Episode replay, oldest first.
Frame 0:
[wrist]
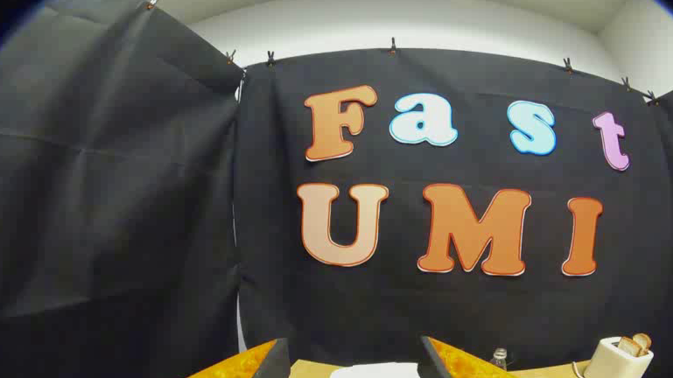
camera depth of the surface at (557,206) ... 0.681 meters
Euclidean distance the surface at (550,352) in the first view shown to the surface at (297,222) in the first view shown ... 1.059 meters
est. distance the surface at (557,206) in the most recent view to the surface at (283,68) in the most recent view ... 1.095 meters
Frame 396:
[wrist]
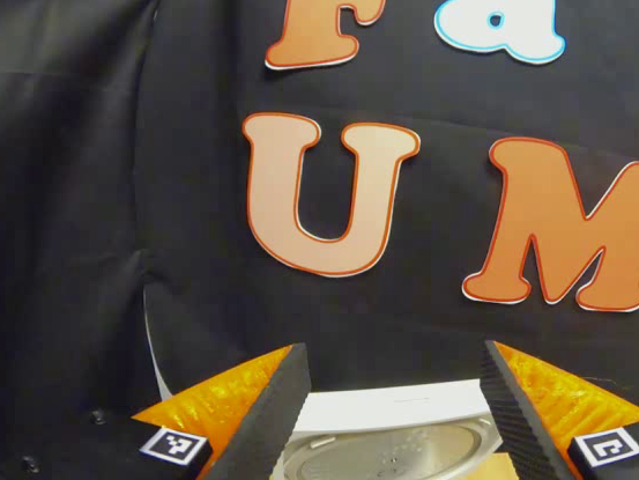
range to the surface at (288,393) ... 0.127 meters
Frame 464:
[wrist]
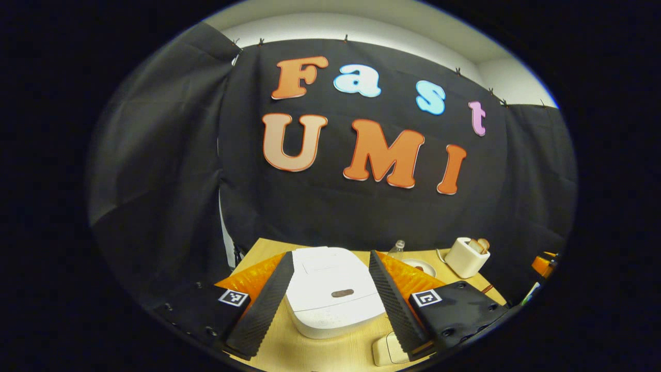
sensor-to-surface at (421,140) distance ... 0.624 meters
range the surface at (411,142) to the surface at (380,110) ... 0.211 meters
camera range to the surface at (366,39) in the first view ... 0.937 meters
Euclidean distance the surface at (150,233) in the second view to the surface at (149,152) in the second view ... 0.198 meters
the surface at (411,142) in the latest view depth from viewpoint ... 0.641 meters
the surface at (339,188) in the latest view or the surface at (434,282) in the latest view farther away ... the surface at (339,188) in the latest view
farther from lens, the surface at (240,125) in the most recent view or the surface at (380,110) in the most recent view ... the surface at (240,125) in the most recent view
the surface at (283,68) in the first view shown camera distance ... 0.975 meters
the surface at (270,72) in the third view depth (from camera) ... 0.658 meters
